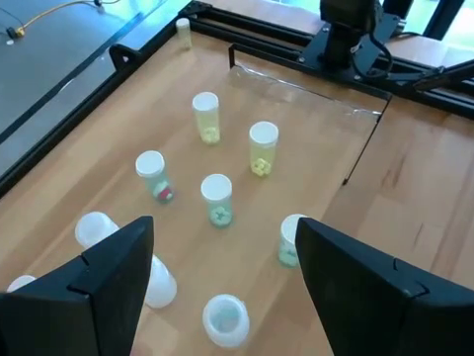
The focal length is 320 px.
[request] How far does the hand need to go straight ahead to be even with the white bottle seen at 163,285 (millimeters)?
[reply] roughly 120 mm
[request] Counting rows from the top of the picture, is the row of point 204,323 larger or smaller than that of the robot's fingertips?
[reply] larger
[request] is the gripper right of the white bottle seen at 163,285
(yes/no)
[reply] yes
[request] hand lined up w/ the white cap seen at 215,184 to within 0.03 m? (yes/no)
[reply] no
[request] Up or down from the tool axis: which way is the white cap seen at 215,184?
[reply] down
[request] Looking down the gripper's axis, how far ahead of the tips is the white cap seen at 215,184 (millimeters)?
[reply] roughly 161 mm
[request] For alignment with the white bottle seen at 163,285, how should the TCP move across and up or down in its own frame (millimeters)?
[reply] left by 37 mm; down by 114 mm
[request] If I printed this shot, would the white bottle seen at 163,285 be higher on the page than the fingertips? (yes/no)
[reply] no
